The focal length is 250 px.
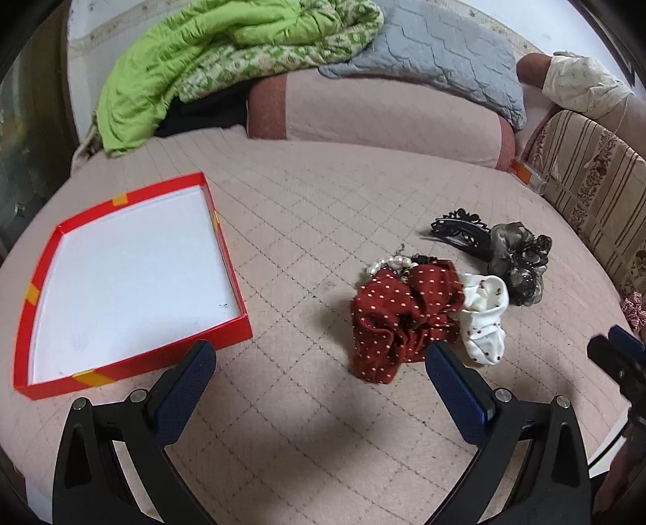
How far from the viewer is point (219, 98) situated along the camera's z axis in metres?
0.480

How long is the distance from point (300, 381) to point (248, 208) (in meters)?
0.223

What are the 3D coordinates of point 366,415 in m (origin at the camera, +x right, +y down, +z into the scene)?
(0.031, 0.098, 0.146)

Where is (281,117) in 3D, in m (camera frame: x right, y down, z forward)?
(-0.094, -0.361, 0.501)

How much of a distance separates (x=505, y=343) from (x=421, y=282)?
139 millimetres

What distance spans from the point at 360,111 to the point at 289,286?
49.7cm

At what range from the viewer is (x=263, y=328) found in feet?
0.620

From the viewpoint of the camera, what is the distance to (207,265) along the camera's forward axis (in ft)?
0.708

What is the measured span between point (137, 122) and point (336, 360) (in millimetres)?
672

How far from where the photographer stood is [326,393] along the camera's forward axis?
0.156m

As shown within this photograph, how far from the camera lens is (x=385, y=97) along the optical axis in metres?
0.484

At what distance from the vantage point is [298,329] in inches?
7.53

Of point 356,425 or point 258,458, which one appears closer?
point 258,458

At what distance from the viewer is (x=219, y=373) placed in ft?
0.515

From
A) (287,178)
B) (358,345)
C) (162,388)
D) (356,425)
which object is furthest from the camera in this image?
(287,178)

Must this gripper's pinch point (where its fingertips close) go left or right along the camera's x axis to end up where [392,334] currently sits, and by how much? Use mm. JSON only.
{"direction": "right", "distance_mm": 47}

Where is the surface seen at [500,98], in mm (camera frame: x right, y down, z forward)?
(537, -516, 460)

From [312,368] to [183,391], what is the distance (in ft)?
0.362

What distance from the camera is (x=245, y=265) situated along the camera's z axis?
9.20 inches

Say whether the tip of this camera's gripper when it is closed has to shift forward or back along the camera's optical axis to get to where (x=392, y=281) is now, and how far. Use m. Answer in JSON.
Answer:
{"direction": "forward", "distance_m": 0.029}

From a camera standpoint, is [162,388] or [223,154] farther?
[223,154]

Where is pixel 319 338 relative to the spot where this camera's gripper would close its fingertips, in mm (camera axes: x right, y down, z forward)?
(-1, 18, 57)

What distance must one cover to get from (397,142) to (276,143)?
0.987 ft

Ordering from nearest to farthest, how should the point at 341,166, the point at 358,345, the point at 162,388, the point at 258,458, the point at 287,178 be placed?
1. the point at 162,388
2. the point at 258,458
3. the point at 358,345
4. the point at 287,178
5. the point at 341,166

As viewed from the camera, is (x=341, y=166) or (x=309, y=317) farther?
(x=341, y=166)

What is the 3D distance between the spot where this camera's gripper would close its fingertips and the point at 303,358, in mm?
55

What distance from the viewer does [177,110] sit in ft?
1.549
